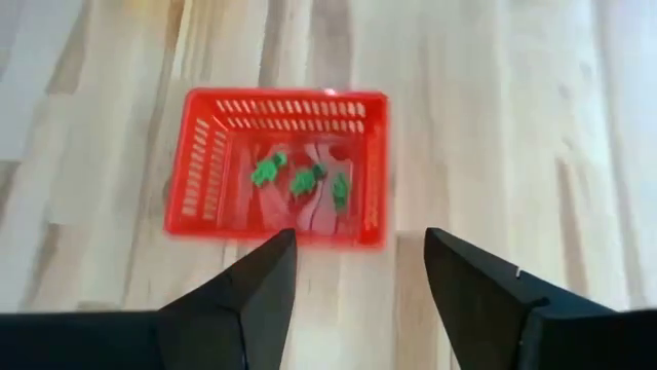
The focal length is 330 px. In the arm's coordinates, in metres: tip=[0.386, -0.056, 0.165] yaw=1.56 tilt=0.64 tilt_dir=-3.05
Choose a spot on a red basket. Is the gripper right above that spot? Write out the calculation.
Red basket: at (277, 170)
Where the gripper would land: (363, 263)
Error right in the image: about -0.073 m
Error up in the image: about 0.079 m
Image right, in the arm's axes = (cos(yaw), sin(yaw)) = (cos(1.56), sin(1.56)) = (0.011, 1.000)
Image up, in the arm's axes = (-sin(yaw), cos(yaw)) = (-1.000, 0.011)
Move = error right * image right + error up * image up = -0.073 * (0.011, 1.000) + 0.079 * (-1.000, 0.011) = (-0.080, -0.072) m
New position = tip + move = (0.386, -0.056) + (-0.080, -0.072) = (0.306, -0.128) m
Length of the move = sqrt((-0.080)^2 + (-0.072)^2) = 0.108 m
Lined up (within 0.02 m)? 0.108 >= 0.02, so no
